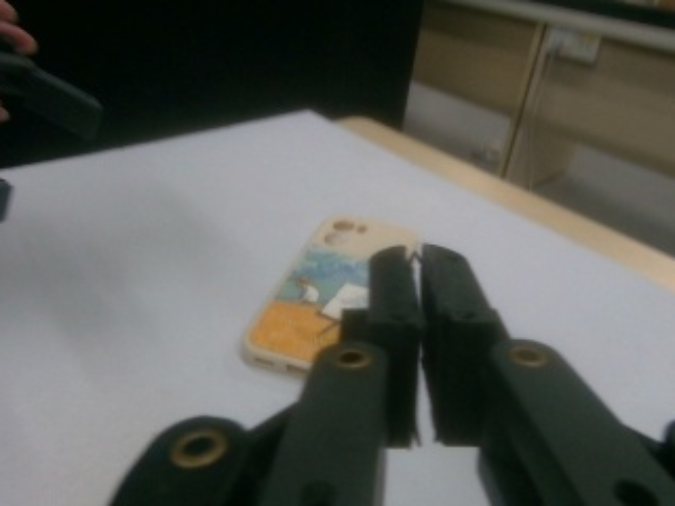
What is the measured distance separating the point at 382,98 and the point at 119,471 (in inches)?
54.90

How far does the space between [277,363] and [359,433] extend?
22.5 cm

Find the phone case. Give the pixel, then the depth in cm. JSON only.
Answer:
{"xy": [313, 302], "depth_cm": 30.6}

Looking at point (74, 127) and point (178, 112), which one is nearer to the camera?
point (74, 127)

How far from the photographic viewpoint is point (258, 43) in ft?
3.45

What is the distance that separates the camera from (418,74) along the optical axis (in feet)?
6.42

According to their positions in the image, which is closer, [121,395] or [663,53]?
[121,395]

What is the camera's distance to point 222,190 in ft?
1.45

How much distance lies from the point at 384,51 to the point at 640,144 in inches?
34.29

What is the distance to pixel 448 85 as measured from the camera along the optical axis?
6.119 ft

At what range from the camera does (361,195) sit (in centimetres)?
45.5

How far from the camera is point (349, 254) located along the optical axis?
35.6 centimetres

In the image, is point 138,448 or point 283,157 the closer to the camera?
point 138,448

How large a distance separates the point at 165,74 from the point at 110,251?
2.210ft

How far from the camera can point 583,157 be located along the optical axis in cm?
218.3

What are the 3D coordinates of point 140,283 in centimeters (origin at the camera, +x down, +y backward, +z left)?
(2.1, -32.7, 13.5)

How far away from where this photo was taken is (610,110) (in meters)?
1.43

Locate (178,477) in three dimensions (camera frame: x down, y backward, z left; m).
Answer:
(0.025, -0.052, 0.017)
